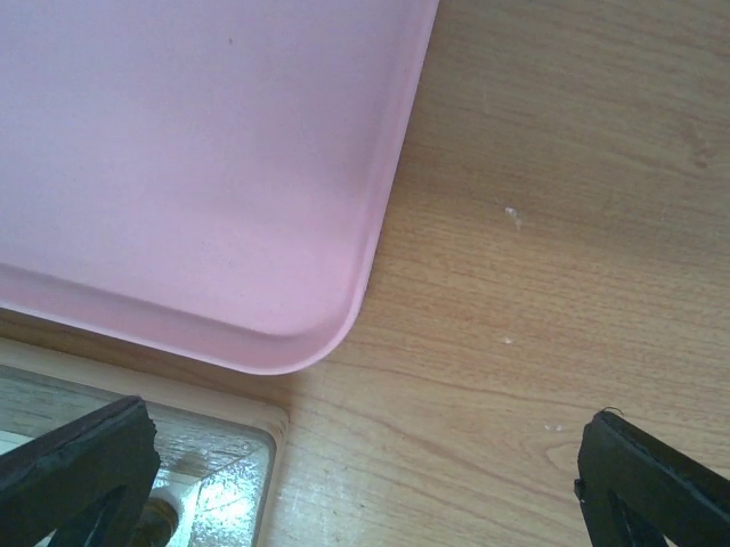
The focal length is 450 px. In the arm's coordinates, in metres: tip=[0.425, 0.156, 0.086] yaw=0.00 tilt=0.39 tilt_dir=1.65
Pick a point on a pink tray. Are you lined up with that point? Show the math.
Pink tray: pixel (199, 150)
Going straight down, the gripper lands at: (378, 351)
Offset right in the picture ≈ -0.066 m
Offset up in the picture ≈ 0.074 m
Picture right, in the arm's axes = (cos(yaw), sin(yaw)) = (cos(0.00), sin(0.00)) = (1.000, 0.000)
Picture up, in the arm's axes = (-sin(yaw), cos(yaw)) = (0.000, 1.000)
Move = offset right · picture right + offset up · picture up = -0.066 · (1.000, 0.000) + 0.074 · (0.000, 1.000) = (-0.066, 0.074) m
Target = tip + move = (0.425, 0.156) + (-0.066, 0.074) = (0.359, 0.230) m
Distance to move = √((-0.066)² + 0.074²) = 0.099 m
Lined up (within 0.02 m)? 0.099 ≥ 0.02, so no
